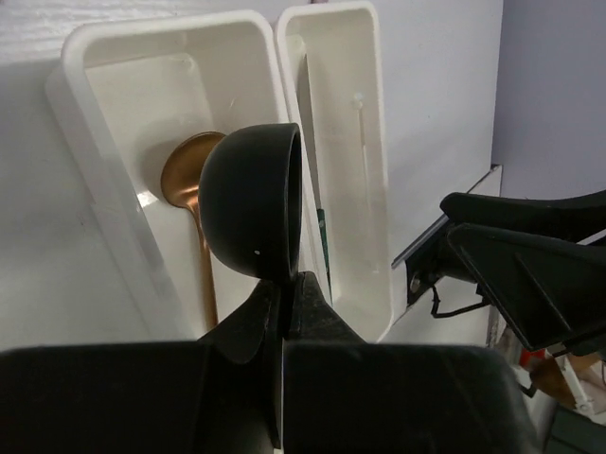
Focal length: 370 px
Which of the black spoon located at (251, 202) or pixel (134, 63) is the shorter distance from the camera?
the black spoon located at (251, 202)
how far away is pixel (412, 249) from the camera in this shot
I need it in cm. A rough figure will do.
roughly 50 centimeters
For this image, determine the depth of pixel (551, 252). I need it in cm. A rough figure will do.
roughly 19 centimeters
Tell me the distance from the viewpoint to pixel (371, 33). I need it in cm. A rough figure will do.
roughly 24 centimeters
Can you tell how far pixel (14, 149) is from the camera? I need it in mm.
roughly 162 millimeters
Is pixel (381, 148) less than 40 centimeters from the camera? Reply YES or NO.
YES
